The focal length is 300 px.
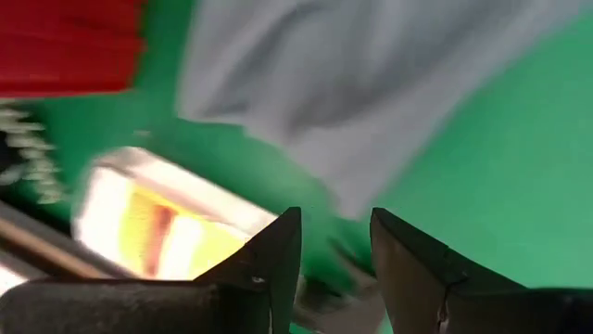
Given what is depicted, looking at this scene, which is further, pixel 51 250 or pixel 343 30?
pixel 51 250

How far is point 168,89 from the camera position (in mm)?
221

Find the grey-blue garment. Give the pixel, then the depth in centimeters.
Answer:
[352,84], 18.7 centimeters

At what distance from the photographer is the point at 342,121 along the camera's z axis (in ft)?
0.636

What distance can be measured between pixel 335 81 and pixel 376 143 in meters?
0.047

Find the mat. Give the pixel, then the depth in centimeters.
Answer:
(482, 186), 18.2 centimeters

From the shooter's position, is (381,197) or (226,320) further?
(381,197)

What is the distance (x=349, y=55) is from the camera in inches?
7.19

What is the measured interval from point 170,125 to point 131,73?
4.8 centimetres

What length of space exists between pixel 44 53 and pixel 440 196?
241 mm

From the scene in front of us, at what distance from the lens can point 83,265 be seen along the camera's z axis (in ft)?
0.905

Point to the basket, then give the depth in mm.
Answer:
[69,46], 168 mm

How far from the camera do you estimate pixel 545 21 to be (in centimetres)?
15.3

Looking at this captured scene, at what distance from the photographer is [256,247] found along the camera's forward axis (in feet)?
0.240

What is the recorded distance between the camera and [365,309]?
0.633ft

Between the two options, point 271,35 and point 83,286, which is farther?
point 271,35

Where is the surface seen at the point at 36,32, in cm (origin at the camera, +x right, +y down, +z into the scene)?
(-13.2, -6.9, 14.9)

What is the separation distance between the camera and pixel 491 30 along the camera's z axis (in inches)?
6.31

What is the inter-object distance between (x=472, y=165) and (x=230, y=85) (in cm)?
16.5

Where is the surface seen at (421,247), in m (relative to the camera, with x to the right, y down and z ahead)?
(0.030, 0.019, 0.074)
